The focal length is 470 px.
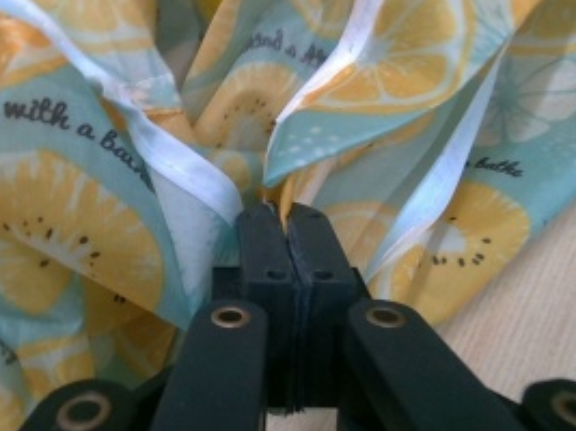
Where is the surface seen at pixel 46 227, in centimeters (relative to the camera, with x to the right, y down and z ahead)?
(-5.2, 0.3, 9.6)

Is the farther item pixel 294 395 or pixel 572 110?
pixel 572 110

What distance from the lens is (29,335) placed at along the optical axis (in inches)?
3.41

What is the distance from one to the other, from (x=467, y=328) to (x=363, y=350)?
0.075m

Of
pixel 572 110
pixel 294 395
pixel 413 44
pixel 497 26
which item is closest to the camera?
pixel 294 395

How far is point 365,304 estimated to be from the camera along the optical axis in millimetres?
76

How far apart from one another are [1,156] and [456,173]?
97mm

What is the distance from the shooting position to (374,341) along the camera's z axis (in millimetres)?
68

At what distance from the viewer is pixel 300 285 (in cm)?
8.2

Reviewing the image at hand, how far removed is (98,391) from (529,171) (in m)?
0.117

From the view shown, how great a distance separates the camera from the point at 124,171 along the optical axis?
0.279ft

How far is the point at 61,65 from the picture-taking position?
0.082 m

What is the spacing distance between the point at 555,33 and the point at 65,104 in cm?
15.9

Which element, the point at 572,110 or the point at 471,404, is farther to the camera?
the point at 572,110

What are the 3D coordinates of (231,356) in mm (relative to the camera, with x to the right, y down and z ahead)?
(-8, 19, 63)

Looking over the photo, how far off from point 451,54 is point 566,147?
43 millimetres

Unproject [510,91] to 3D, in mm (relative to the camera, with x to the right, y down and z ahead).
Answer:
(71, -40, 161)

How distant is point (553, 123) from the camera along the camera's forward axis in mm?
153

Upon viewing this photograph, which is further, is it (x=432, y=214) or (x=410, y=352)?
(x=432, y=214)

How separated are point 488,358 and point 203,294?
84 mm

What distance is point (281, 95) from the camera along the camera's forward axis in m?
0.143

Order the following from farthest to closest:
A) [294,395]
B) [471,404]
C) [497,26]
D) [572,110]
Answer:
1. [572,110]
2. [497,26]
3. [294,395]
4. [471,404]

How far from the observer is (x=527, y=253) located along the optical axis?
5.73 inches
